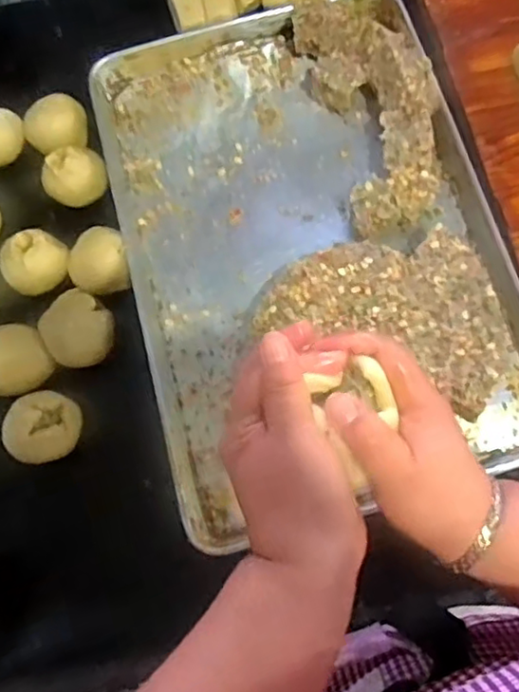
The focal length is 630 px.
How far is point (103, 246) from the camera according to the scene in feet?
2.337

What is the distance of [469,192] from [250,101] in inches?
11.89

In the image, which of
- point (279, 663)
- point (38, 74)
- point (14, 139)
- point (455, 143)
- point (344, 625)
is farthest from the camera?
point (38, 74)

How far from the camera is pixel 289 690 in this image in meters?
0.305

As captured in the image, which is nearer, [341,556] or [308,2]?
[341,556]

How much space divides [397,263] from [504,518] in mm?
376

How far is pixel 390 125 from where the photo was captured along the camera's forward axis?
2.332ft

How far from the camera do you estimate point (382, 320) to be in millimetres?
654

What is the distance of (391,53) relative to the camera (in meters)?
0.722

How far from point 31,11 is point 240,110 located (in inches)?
13.70

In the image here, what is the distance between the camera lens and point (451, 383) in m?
0.617

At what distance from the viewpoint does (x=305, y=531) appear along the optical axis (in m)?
0.310

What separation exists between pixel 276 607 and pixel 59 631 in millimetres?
510

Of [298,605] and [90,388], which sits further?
[90,388]

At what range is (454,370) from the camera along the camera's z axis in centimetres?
61.9

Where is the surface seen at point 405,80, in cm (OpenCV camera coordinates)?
(17.0, -30.8, 70.7)

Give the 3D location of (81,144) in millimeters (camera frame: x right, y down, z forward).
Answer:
(-219, -250, 788)

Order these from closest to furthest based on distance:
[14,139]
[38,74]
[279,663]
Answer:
1. [279,663]
2. [14,139]
3. [38,74]

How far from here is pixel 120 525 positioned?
30.38 inches

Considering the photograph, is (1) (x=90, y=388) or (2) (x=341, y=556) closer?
(2) (x=341, y=556)

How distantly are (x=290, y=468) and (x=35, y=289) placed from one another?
0.511m

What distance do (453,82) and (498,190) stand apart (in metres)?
0.161

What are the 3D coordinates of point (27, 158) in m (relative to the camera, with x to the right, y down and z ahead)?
(-0.295, -0.242, 0.822)
